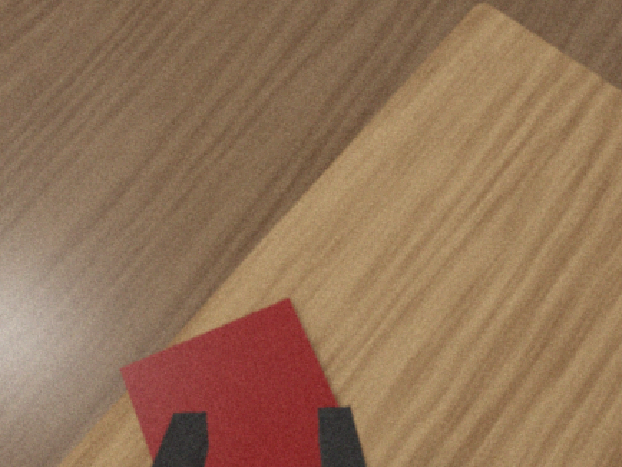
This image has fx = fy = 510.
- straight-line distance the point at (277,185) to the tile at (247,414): 13cm
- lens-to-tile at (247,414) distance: 24cm
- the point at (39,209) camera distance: 27cm
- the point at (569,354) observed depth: 27cm
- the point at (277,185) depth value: 29cm
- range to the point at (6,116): 29cm
